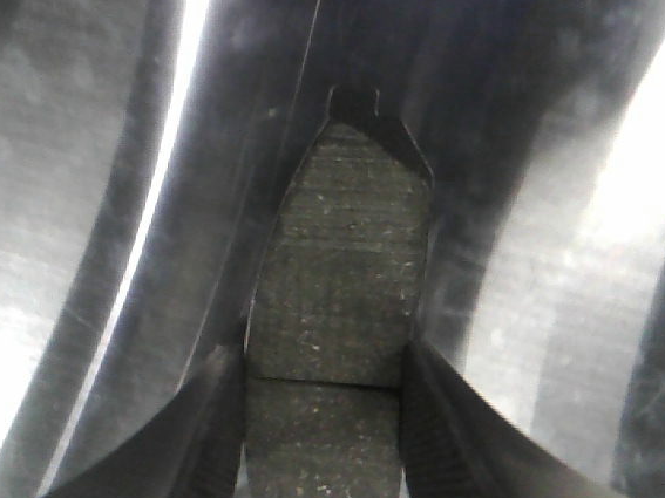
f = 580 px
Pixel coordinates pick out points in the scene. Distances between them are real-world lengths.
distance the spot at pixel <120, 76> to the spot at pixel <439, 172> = 78 mm.
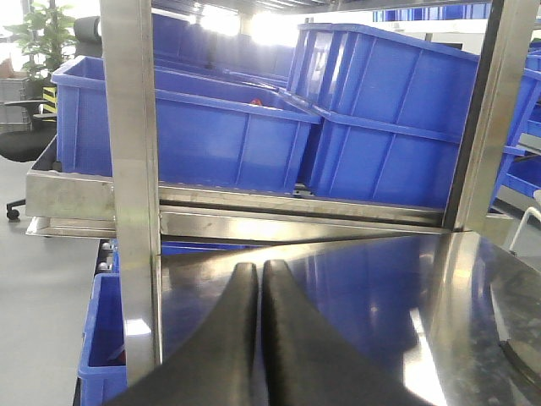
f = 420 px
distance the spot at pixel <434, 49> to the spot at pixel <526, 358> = 537 mm.
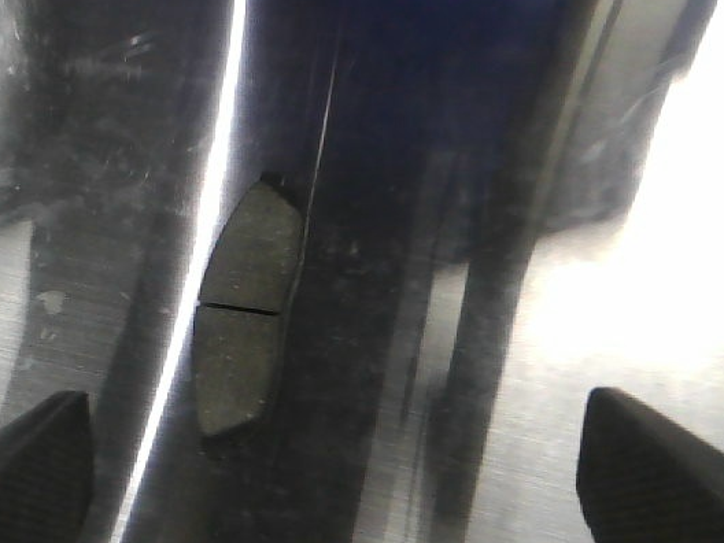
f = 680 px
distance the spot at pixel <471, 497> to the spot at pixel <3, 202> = 230 mm.
